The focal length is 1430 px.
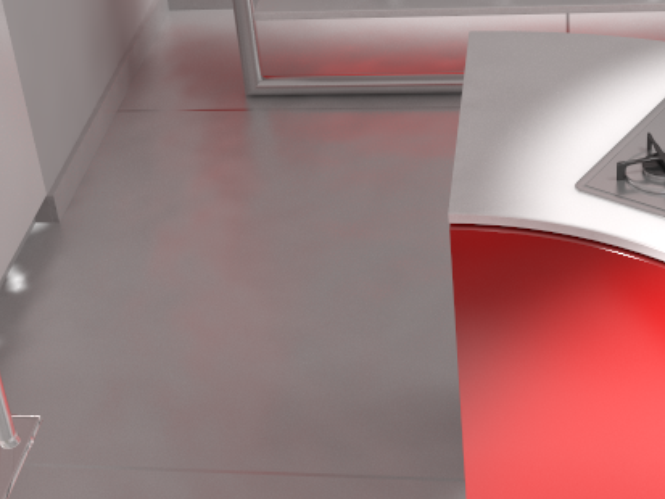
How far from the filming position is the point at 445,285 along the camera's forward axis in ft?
11.5

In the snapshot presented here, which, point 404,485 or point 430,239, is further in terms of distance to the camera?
point 430,239

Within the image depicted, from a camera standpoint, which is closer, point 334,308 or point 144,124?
point 334,308

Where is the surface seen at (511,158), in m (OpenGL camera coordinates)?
(0.29, 0.15, -2.32)

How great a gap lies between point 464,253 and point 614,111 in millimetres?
392

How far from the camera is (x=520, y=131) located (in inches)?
94.0

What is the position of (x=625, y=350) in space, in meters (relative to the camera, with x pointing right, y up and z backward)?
(0.45, -0.15, -2.24)

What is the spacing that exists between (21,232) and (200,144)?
693mm

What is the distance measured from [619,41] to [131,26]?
2.29 meters

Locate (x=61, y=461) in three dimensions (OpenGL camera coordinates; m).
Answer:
(-0.58, -0.45, -3.13)

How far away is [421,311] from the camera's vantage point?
11.3ft

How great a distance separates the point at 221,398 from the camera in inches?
128

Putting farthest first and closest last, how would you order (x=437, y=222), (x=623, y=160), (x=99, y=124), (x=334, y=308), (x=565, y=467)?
(x=99, y=124) > (x=437, y=222) > (x=334, y=308) > (x=565, y=467) > (x=623, y=160)

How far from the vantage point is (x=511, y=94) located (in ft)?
8.17

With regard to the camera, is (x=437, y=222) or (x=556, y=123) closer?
(x=556, y=123)

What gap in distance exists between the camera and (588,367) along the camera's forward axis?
2.31m

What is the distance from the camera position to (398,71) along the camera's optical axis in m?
4.40

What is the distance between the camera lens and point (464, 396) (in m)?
2.43

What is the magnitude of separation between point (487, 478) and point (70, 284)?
150 cm

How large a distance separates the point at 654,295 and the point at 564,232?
0.53 feet

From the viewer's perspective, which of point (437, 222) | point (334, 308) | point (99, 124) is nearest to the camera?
point (334, 308)

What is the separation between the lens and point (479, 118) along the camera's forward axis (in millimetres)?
2432

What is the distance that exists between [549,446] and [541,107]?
22.5 inches
